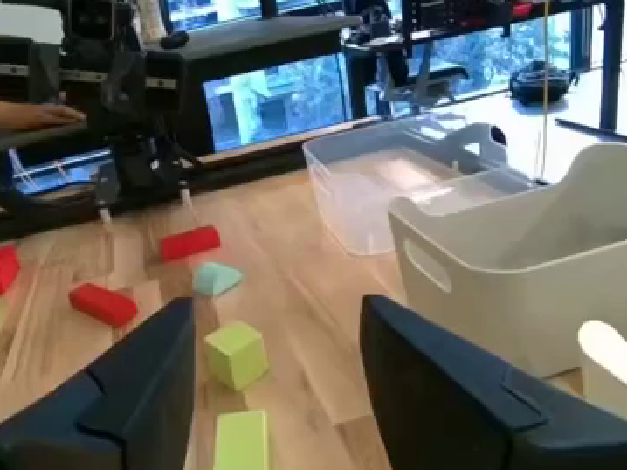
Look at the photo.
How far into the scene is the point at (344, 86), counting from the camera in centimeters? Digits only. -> 320
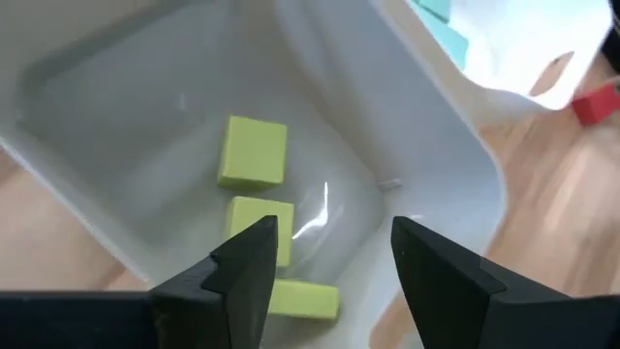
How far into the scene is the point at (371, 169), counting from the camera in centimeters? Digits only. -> 21
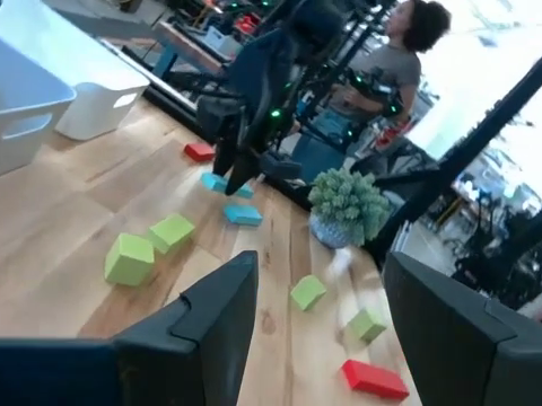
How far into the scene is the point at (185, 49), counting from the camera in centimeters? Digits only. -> 178
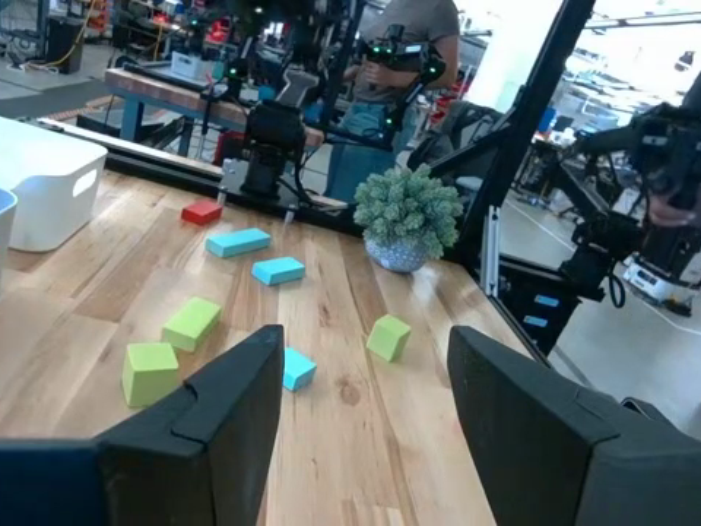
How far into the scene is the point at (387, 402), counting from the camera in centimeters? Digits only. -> 41
